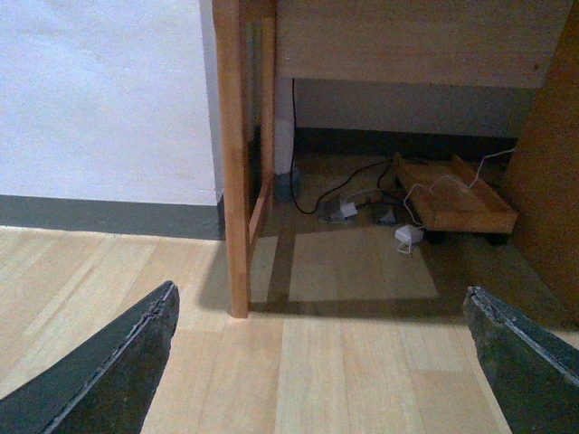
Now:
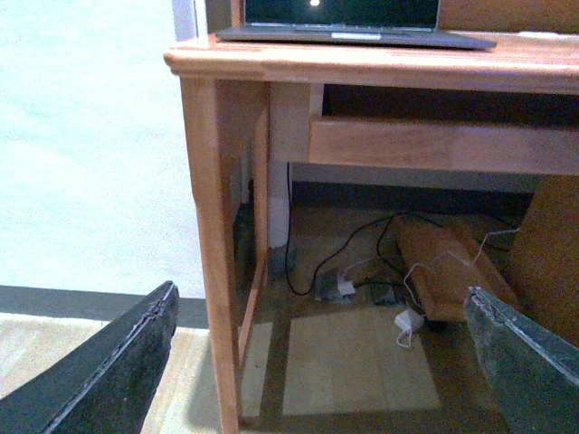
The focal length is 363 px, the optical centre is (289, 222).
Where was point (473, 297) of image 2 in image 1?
on the gripper
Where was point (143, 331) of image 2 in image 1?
on the gripper
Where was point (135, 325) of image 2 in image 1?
on the gripper
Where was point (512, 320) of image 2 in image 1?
on the gripper
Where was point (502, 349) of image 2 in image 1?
on the gripper
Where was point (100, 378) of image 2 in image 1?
on the gripper
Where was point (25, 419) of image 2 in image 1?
on the gripper
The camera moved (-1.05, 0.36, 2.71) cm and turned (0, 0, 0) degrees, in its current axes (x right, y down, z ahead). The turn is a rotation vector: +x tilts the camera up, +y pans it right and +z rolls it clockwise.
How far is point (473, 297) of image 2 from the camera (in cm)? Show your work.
Same point in image 1: it moves with the camera, so can't triangulate
Depth by eye ≈ 9.8 cm
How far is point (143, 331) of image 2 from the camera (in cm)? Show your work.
Same point in image 1: it moves with the camera, so can't triangulate
Depth by eye ≈ 7.9 cm
